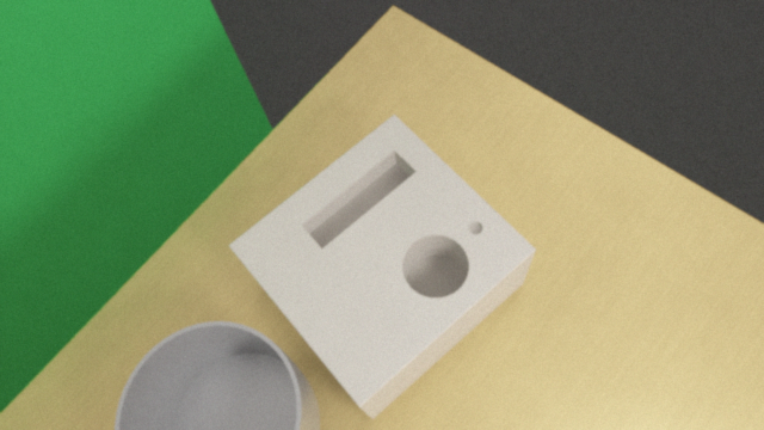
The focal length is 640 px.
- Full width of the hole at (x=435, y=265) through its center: 4.0 cm
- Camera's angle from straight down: 23°
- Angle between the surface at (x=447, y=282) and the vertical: 90°
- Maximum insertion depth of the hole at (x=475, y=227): 0.5 cm
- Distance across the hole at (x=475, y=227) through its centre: 0.9 cm
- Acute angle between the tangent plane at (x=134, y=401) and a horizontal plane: 89°
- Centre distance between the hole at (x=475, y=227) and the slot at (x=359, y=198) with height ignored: 7.5 cm
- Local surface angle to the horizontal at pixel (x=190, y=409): 0°
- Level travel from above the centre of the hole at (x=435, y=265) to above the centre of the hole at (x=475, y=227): 3.4 cm
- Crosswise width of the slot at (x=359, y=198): 2.1 cm
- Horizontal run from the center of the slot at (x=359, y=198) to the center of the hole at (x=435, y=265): 6.5 cm
